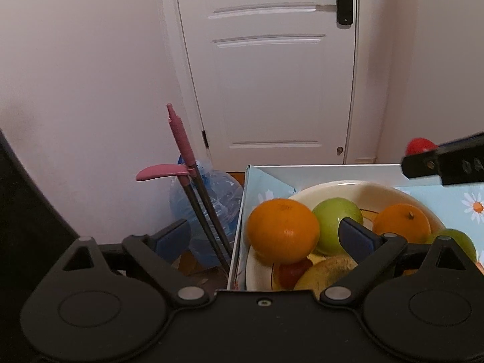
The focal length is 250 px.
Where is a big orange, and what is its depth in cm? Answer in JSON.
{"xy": [283, 228], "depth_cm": 17.5}
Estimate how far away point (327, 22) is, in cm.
88.9
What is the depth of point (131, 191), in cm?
74.0
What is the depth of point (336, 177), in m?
0.279
